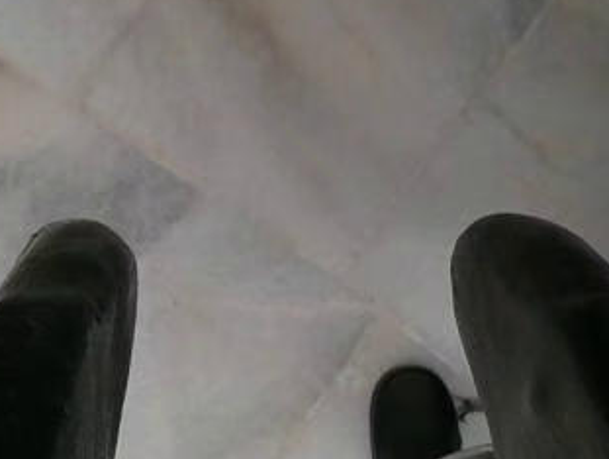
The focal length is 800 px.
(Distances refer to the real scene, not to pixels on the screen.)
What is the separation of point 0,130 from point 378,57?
1.093ft

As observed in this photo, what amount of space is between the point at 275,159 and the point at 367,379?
19.7 centimetres

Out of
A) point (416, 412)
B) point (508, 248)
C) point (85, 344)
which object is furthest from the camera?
point (416, 412)

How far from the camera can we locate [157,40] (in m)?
0.68

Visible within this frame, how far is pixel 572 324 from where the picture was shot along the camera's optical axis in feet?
0.25

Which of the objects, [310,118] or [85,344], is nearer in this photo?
[85,344]

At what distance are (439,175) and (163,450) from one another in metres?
0.32

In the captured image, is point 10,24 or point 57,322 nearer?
point 57,322

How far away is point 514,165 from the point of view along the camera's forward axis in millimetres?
670

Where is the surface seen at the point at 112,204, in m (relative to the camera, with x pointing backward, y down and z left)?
(-0.673, -0.021, 0.166)

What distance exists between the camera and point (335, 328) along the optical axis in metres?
0.66

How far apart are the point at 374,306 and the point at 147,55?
0.29 m

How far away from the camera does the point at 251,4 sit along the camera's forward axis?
68.2cm

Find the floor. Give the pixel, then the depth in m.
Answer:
(259, 65), 0.679 m

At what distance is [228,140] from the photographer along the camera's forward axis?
26.57 inches

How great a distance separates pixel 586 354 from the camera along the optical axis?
0.07 metres

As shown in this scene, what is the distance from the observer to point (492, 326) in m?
0.09

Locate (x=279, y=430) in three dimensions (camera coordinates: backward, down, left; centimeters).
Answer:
(-65.8, 16.5, 2.3)
